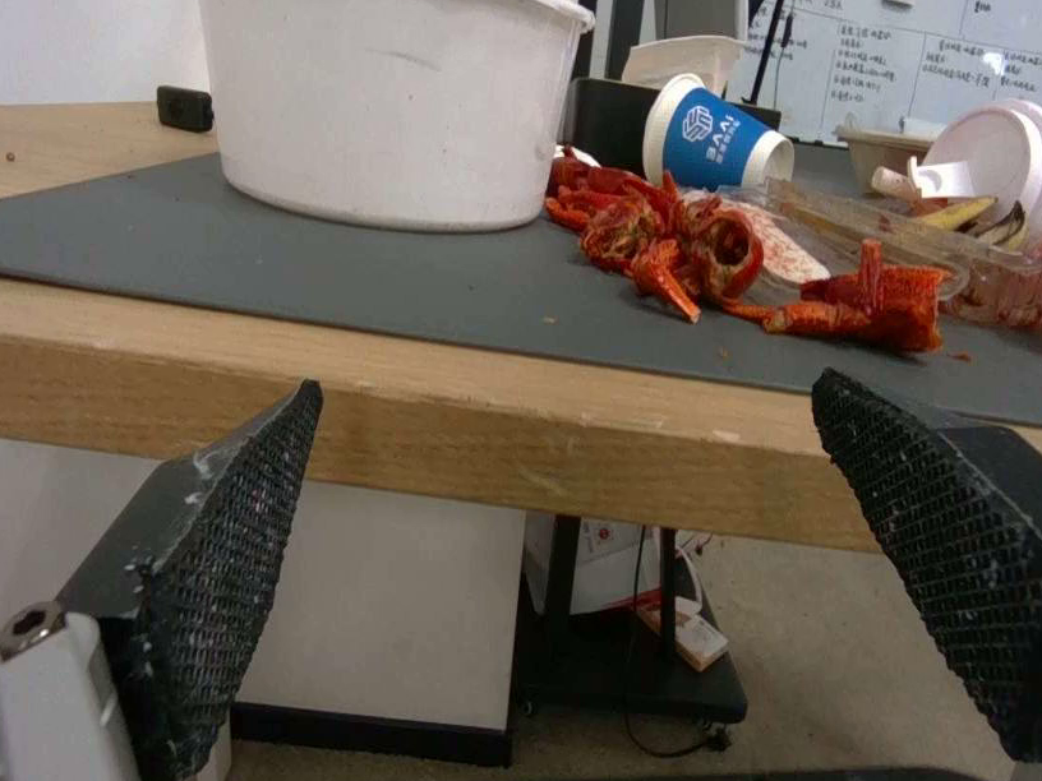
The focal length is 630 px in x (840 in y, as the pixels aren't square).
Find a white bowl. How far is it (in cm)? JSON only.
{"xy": [388, 84], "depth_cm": 25.5}
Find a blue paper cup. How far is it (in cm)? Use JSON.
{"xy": [704, 139], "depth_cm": 55.5}
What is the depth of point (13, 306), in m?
0.154
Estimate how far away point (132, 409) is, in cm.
14.2
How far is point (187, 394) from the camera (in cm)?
14.1
